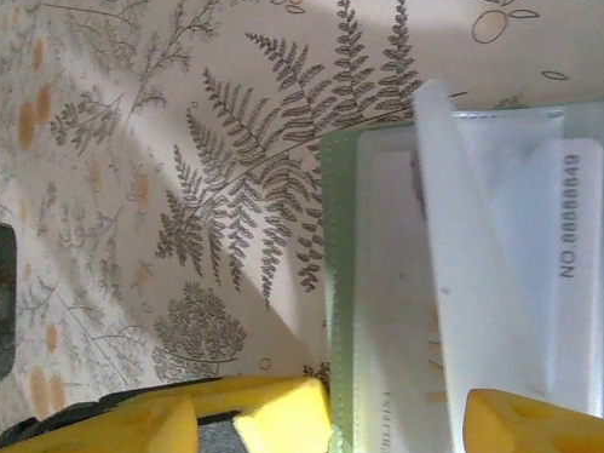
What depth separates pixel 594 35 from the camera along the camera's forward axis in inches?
3.83

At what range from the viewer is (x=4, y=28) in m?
0.412

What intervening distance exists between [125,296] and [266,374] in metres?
0.116

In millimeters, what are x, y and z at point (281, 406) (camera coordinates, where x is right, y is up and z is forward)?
(-6, -50, 130)

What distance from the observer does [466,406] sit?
0.092 meters

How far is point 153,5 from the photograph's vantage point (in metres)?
0.232

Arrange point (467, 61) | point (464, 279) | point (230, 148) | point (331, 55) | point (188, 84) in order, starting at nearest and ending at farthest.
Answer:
point (464, 279)
point (467, 61)
point (331, 55)
point (230, 148)
point (188, 84)

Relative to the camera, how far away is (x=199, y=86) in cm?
20.3

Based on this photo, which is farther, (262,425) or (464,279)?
(262,425)

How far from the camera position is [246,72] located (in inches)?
7.13

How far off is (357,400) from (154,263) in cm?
13.7

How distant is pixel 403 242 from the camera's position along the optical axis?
11.7 centimetres

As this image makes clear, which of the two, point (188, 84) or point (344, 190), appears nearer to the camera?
point (344, 190)

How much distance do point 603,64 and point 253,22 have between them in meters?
0.123

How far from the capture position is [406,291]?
117 mm

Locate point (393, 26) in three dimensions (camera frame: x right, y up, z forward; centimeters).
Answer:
(2.6, 5.7, 13.4)

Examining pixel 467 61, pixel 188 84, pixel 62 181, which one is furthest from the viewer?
pixel 62 181

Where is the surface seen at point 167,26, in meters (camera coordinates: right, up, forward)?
(-0.062, 0.092, 0.222)

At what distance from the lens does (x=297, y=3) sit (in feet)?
0.530

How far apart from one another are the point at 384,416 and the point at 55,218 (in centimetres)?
28.7

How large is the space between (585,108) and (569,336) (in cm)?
4.6

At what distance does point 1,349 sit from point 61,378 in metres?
0.234

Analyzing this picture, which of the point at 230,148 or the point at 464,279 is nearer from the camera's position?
the point at 464,279
